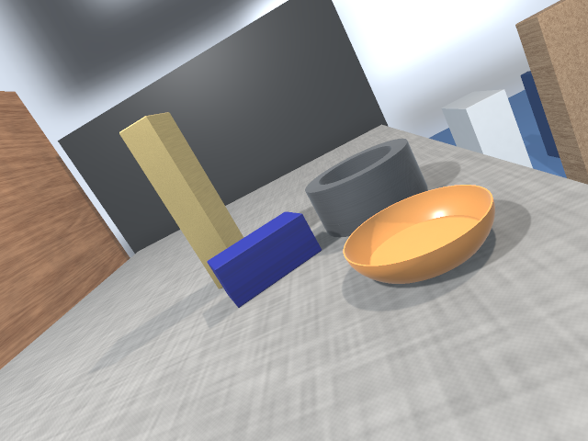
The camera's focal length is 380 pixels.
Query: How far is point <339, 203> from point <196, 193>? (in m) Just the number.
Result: 0.136
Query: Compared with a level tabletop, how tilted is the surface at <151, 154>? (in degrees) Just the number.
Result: 90
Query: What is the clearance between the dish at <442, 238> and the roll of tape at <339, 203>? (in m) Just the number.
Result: 0.026
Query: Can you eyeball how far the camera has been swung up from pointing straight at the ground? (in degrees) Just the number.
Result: 76
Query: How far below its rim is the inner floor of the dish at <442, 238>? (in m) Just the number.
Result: 0.019
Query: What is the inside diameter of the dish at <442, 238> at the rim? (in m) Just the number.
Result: 0.096
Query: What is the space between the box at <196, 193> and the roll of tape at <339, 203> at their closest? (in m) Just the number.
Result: 0.088
